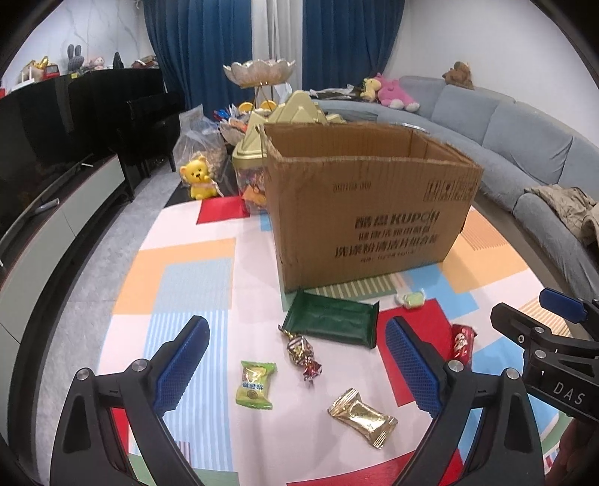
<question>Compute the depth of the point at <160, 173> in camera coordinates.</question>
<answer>176.2 cm.</answer>
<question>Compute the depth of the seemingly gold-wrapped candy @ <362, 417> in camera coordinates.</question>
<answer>14.5 cm.</answer>
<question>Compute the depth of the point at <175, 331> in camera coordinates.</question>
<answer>21.7 cm.</answer>
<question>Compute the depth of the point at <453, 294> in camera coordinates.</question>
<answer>24.4 cm.</answer>
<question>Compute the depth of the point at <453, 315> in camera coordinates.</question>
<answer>22.1 cm.</answer>
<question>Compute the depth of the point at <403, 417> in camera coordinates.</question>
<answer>14.8 cm.</answer>
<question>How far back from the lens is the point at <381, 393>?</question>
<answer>16.8 cm.</answer>
